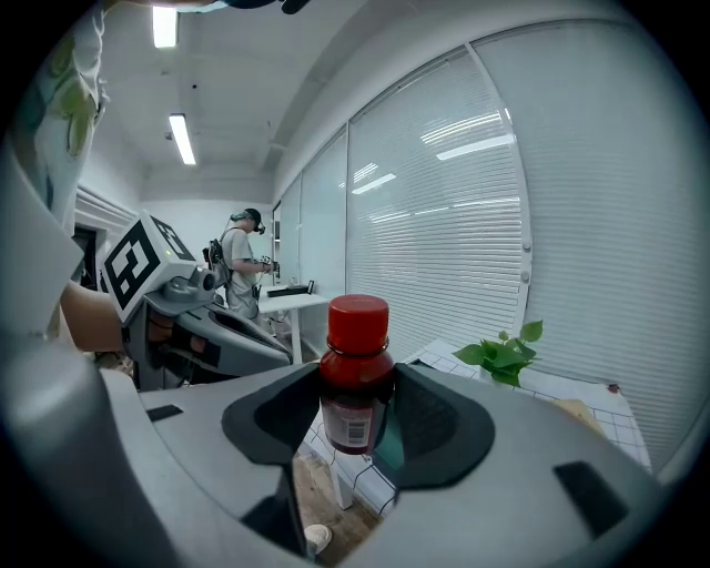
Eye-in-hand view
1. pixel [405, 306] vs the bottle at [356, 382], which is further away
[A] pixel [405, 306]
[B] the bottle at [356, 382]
A
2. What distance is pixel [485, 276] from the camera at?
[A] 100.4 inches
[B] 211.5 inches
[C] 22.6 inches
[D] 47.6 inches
C
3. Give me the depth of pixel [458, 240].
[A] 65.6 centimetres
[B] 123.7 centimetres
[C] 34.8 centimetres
A
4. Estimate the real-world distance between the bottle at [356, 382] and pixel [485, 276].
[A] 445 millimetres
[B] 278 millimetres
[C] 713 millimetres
C
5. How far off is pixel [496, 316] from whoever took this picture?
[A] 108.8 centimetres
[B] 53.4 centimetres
B
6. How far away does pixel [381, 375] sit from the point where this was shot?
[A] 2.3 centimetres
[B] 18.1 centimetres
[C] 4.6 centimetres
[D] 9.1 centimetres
D
